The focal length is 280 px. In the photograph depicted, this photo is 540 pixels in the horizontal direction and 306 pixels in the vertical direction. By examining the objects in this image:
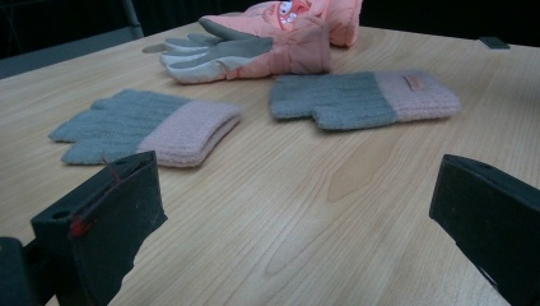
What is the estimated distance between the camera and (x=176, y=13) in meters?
1.19

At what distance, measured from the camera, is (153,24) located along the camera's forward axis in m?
1.20

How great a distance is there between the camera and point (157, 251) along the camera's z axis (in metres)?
0.15

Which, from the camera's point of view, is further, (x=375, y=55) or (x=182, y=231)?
(x=375, y=55)

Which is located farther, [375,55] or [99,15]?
[99,15]

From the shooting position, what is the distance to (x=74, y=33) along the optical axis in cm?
110.4

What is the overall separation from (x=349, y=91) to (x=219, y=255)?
0.612 ft

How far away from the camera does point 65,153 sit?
0.21 meters

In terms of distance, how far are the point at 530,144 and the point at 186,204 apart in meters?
0.25

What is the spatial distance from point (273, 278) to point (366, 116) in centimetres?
15.0

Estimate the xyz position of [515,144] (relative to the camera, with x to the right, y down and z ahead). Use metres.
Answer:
(0.181, -0.006, 0.200)

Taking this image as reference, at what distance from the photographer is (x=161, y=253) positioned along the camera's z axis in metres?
0.15

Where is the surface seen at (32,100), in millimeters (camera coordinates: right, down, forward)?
(-275, -61, 318)

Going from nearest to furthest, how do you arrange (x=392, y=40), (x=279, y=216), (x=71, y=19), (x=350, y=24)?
(x=279, y=216)
(x=350, y=24)
(x=392, y=40)
(x=71, y=19)

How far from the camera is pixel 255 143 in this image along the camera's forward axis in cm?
22.1

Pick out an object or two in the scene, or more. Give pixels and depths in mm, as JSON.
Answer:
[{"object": "knit gloves", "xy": [147, 125], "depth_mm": 233}]

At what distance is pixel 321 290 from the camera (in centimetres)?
12.6

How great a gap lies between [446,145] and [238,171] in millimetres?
154
